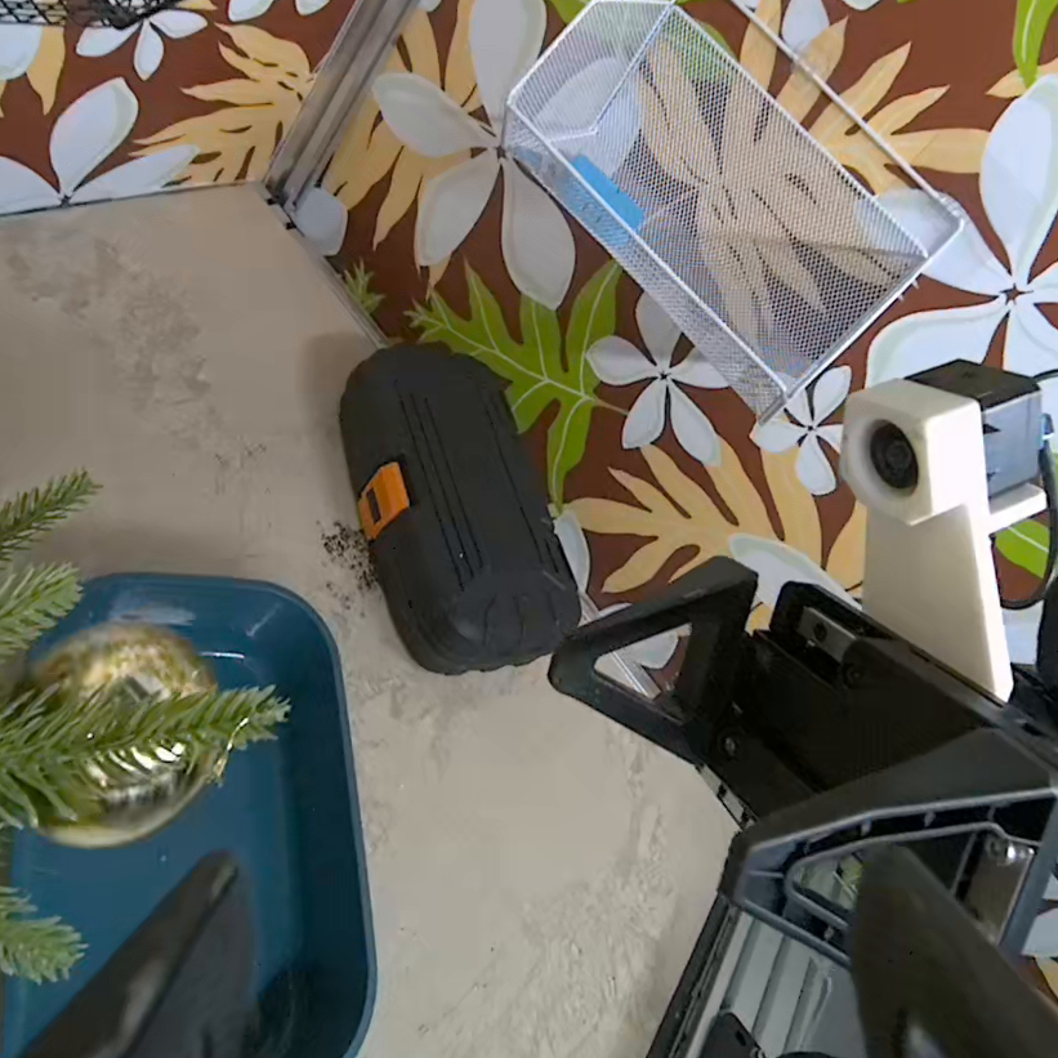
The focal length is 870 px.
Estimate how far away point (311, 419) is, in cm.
69.7
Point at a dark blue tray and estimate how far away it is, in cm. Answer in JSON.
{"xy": [275, 813], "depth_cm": 50.9}
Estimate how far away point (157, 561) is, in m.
0.554
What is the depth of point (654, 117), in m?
0.676
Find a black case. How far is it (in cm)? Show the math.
Location: (481, 593)
Edge pixels: (398, 346), (505, 666)
Size in pixels = sqrt((505 - 398)**2 + (666 - 346)**2) = 337 px
Physical size ~ 25.2 cm
Depth = focal length * physical size / size in pixels = 870 * 25.2 / 337 = 65.1 cm
